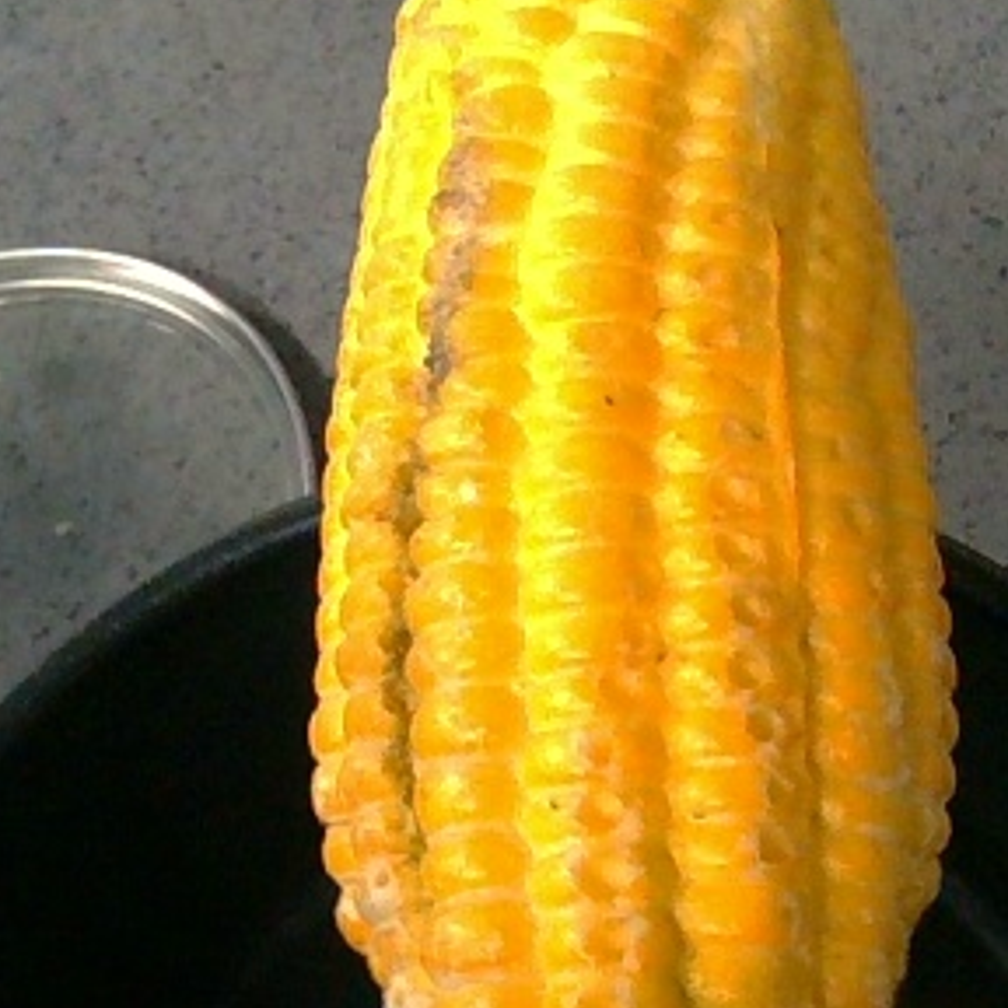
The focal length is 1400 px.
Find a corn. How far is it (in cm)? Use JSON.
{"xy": [638, 673], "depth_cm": 8.3}
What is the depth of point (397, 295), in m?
0.096
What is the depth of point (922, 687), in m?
0.094
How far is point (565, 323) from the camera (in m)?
0.090
